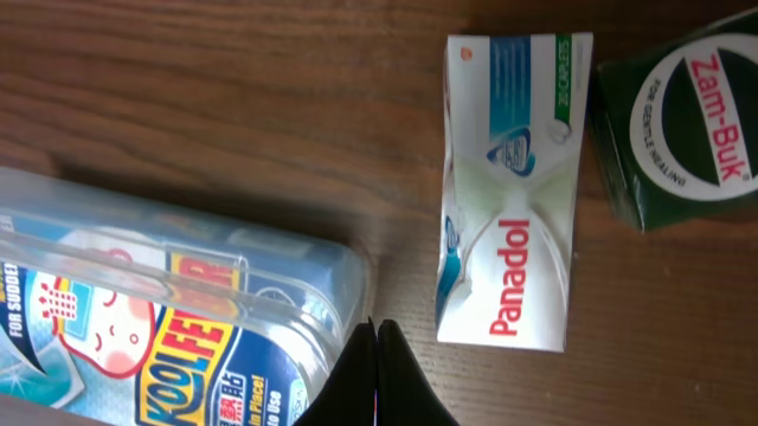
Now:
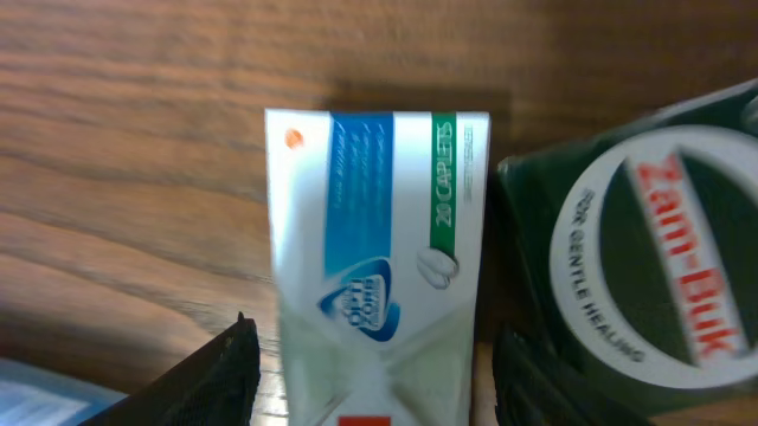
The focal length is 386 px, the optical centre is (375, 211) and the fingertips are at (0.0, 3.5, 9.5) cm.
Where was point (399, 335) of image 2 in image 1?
[534, 173]
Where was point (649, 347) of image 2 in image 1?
[689, 175]
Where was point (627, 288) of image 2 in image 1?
[678, 139]
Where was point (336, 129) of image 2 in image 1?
[493, 47]
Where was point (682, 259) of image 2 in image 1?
[715, 119]
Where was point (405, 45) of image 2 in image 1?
out of view
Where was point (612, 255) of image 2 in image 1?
[670, 119]
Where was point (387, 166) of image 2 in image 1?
[527, 69]
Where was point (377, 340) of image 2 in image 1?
[521, 176]
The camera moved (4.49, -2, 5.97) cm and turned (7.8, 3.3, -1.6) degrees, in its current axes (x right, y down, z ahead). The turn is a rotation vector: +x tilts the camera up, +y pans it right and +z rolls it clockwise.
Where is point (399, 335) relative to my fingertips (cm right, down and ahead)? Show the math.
Match in image 1: (534, 173)
Lens distortion: small
Without the rotation = (534, 173) rotated by (-7.8, -3.3, 1.6) degrees = (508, 230)
Shift in x = 508 - 399 = 109 px
Pixels from centre = 508 - 375 = 133 px
Depth = (focal length · move right - pixels from centre · move ahead) / shift = (386 · 4.49 - 133 · 5.97) / 109 = (1733.14 - 794.01) / 109 = 939.13 / 109 = 8.6 cm
Right of the camera = (x - centre x) · depth / focal length = (399 - 375) · 8.6 / 386 = 0.5 cm
Down from the camera = (y - centre y) · depth / focal length = (335 - 211) · 8.6 / 386 = 2.8 cm
Offset = (right, down, depth) - fingertips = (0.5, 2.8, 8.6) - (0.0, 3.5, 9.5) = (0.5, -0.7, -0.9) cm
If I closed now, would that point be between the fingertips? yes
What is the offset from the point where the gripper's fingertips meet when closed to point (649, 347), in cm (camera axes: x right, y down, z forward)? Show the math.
Match in image 1: (689, 175)
Lens distortion: small
Without the rotation = (689, 175) rotated by (-7.8, -3.3, 1.6) degrees = (653, 236)
Shift in y = 236 - 347 = -111 px
Pixels from centre = 236 - 211 = 25 px
Depth = (focal length · move down - pixels from centre · move ahead) / shift = (386 · (-2) - 25 · 5.97) / (-111) = (-772 - 149.25) / (-111) = -921.25 / (-111) = 8.3 cm
Right of the camera = (x - centre x) · depth / focal length = (649 - 375) · 8.3 / 386 = 5.9 cm
Down from the camera = (y - centre y) · depth / focal length = (347 - 211) · 8.3 / 386 = 2.9 cm
Offset = (right, down, depth) - fingertips = (5.9, 2.9, 8.3) - (0.0, 3.5, 9.5) = (5.9, -0.6, -1.2) cm
If I closed now, would that point be between the fingertips? no
